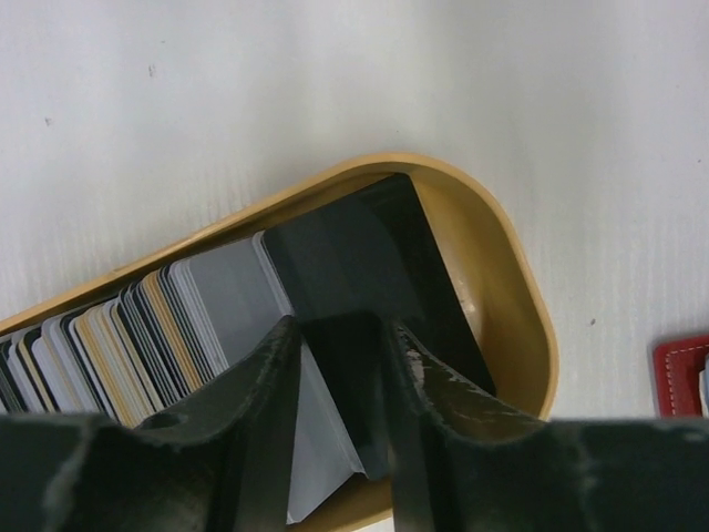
Relative to the camera, the red card holder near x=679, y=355 sits at a depth of 17.1 cm.
The along-axis distance from the fingertips to the wooden tray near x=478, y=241 works out to 2.9 cm.
The sideways correction needed to align the end effector with the red card holder is 12.2 cm right.
To line up with the wooden tray, the gripper must shift right.
